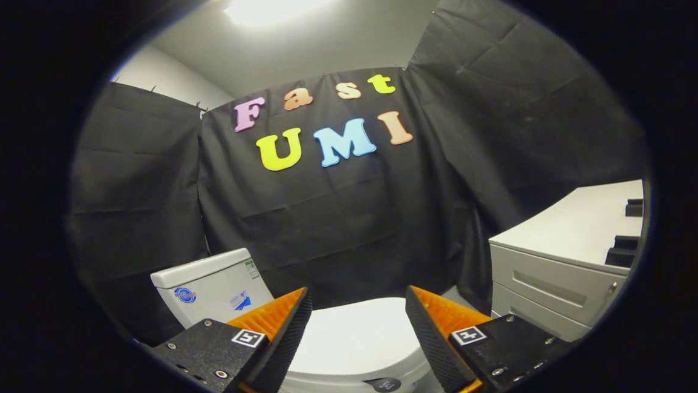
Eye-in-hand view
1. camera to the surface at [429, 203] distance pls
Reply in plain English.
1.22 m, roughly.
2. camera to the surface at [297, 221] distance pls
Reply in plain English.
1.23 m, roughly.
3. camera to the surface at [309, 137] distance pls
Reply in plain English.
1.38 m, roughly.
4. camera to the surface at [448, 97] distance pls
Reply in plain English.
1.06 m, roughly.
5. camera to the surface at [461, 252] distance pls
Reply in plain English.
1.08 m, roughly.
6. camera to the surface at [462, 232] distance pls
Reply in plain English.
1.10 m, roughly.
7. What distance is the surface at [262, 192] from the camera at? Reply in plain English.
Depth: 1.29 m.
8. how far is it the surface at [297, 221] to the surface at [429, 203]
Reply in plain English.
Approximately 0.87 m.
